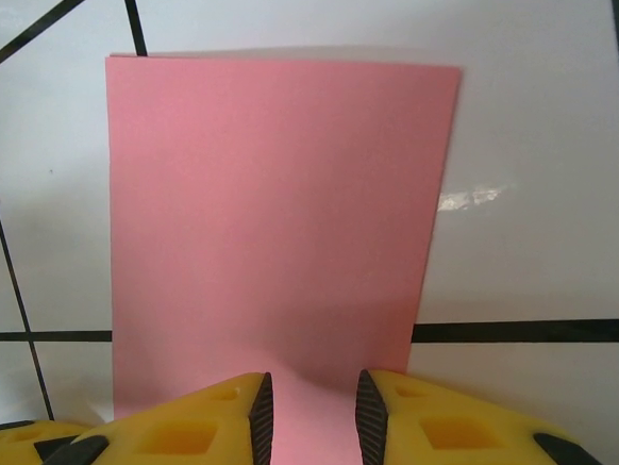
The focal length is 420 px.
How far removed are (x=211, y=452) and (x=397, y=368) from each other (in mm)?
43

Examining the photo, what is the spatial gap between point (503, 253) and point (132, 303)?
0.11 meters

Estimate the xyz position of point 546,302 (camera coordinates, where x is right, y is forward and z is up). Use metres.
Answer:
(0.041, 0.072, -0.012)

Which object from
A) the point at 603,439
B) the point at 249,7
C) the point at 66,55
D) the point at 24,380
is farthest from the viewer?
the point at 24,380

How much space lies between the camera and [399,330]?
8.6cm

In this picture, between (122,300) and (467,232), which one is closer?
(467,232)

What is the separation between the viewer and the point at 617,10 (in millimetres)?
61

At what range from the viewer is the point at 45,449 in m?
0.14

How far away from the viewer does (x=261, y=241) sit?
10.0 centimetres

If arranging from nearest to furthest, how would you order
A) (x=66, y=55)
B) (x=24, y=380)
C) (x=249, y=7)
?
(x=249, y=7)
(x=66, y=55)
(x=24, y=380)

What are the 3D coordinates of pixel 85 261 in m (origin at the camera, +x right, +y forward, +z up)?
(-0.074, 0.138, -0.010)

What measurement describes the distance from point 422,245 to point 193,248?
0.06 m

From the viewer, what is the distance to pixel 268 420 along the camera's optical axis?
9.7 cm

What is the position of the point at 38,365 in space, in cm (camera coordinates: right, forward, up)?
(-10.9, 16.7, -5.3)

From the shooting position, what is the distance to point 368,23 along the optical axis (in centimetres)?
7.9

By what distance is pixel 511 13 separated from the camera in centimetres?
6.7

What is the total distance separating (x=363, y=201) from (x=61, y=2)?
0.11 meters

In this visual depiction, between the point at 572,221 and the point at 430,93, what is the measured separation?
3.2 centimetres

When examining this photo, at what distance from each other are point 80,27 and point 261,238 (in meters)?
0.08

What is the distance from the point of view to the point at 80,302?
0.14 meters

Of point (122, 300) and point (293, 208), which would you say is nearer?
point (293, 208)

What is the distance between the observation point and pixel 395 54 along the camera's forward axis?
77mm

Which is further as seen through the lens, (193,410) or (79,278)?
(79,278)
